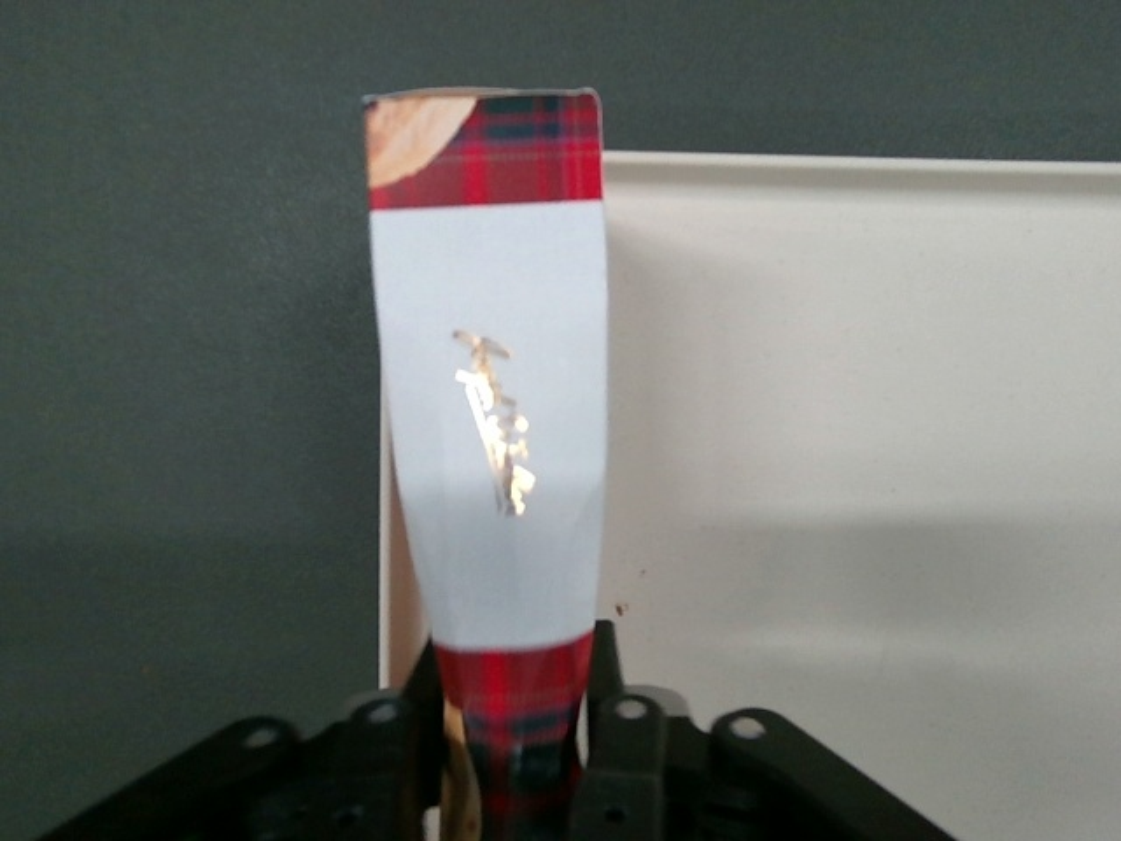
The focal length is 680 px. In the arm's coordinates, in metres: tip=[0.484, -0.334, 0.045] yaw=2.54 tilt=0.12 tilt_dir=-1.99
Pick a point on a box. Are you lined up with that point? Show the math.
Box: at (494, 421)
Spot straight below the gripper: (515, 647)
Gap right in the image ≈ 0.003 m
Gap up in the image ≈ 0.056 m
Image right, in the arm's axes = (cos(yaw), sin(yaw)) = (cos(2.54), sin(2.54)) = (-0.824, 0.566)
Image up, in the arm's axes = (-sin(yaw), cos(yaw)) = (-0.566, -0.824)
Move = gap right × image right + gap up × image up = 0.003 × (-0.824, 0.566) + 0.056 × (-0.566, -0.824) = (-0.034, -0.044) m
New position = tip + move = (0.484, -0.334) + (-0.034, -0.044) = (0.450, -0.378) m
Length of the move = √((-0.034)² + (-0.044)²) = 0.056 m
Lined up (within 0.02 m)? 0.056 ≥ 0.02, so no
